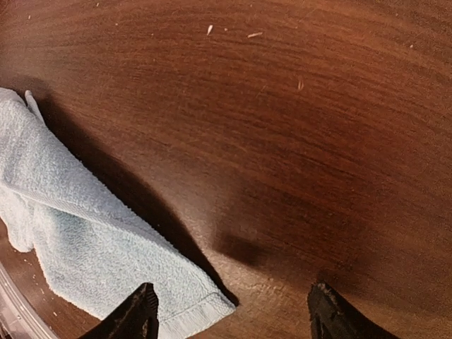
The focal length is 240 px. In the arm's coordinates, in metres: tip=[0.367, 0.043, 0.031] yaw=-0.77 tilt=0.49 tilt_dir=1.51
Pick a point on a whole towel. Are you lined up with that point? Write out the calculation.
Whole towel: at (97, 251)
Where the gripper would land: (246, 275)
Gap right in the picture ≈ -0.100 m
Gap up in the picture ≈ -0.002 m
Picture right, in the arm's axes = (cos(yaw), sin(yaw)) = (cos(-0.77), sin(-0.77)) = (0.718, -0.696)
Picture up, in the arm's axes = (-sin(yaw), cos(yaw)) = (0.696, 0.718)
Move = gap right · picture right + gap up · picture up = -0.100 · (0.718, -0.696) + (-0.002) · (0.696, 0.718) = (-0.073, 0.068) m
Goal = tip + move = (0.367, 0.043) + (-0.073, 0.068) = (0.294, 0.111) m
Distance to move = √((-0.073)² + 0.068²) = 0.100 m
Lined up (within 0.02 m)? 0.100 ≥ 0.02, so no
